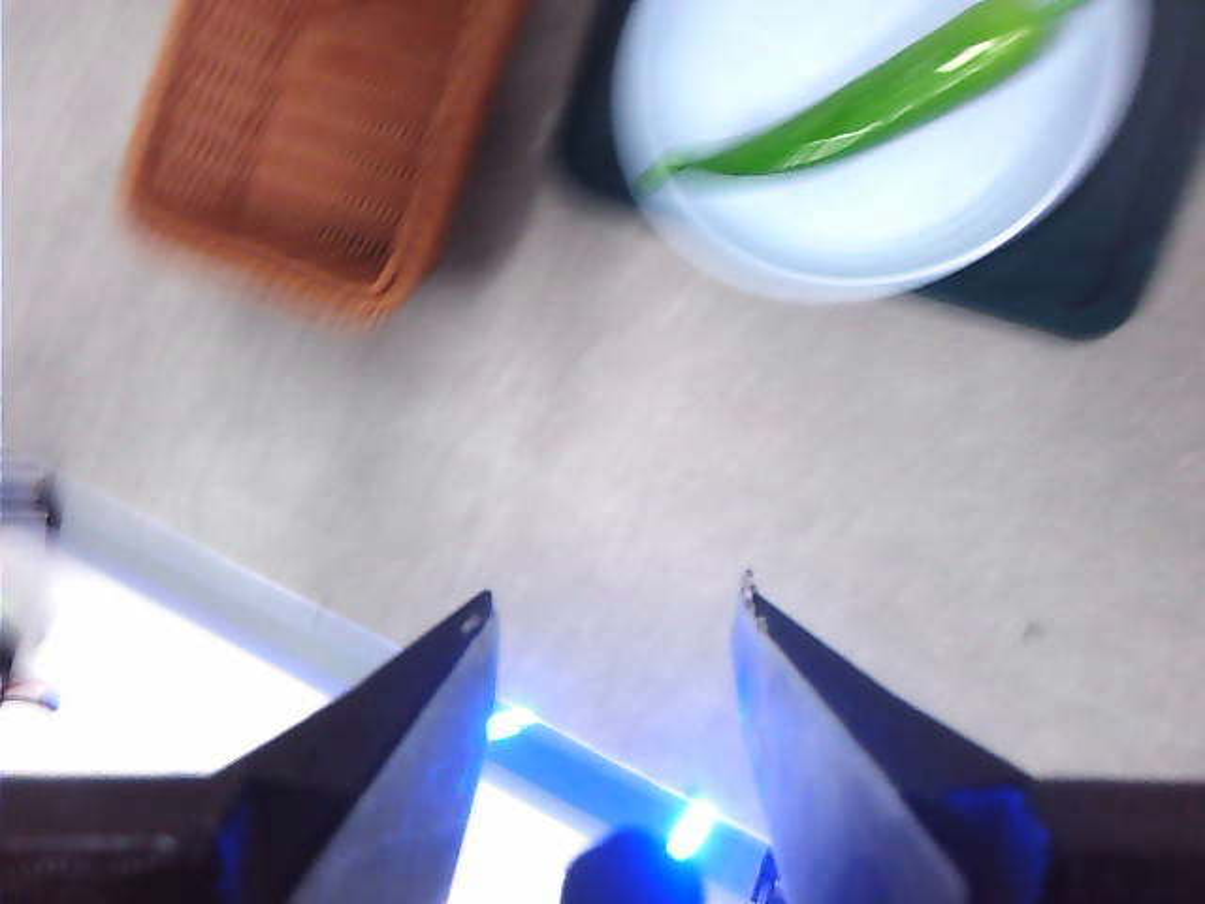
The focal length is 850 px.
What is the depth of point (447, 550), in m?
0.437
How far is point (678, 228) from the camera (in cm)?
40.2
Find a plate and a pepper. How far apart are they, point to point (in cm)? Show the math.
Plate: pixel (876, 225), depth ≈ 36.6 cm
Pepper: pixel (961, 61), depth ≈ 33.0 cm
Difference in the image plane ≈ 5.8 cm
Depth difference = 36.6 − 33.0 = 3.6 cm
Distance = √(difference in the image plane² + depth difference²) = √(5.8² + 3.6²) = 6.8 cm
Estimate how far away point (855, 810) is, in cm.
8.6
